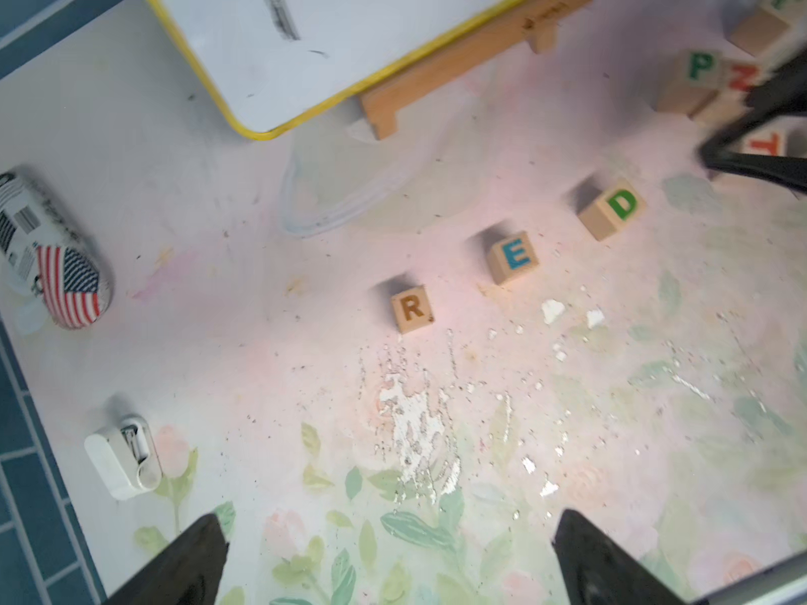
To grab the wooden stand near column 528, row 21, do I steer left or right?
right
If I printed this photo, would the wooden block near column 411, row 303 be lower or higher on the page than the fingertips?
higher
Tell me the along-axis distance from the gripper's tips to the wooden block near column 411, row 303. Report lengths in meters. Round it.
approx. 0.19 meters
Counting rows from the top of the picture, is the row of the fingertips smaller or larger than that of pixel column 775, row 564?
smaller
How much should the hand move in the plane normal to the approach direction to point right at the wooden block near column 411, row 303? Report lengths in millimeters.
18 millimeters right / 24 millimeters down
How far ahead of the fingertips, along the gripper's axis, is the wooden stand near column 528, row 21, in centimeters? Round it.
approx. 26 centimeters
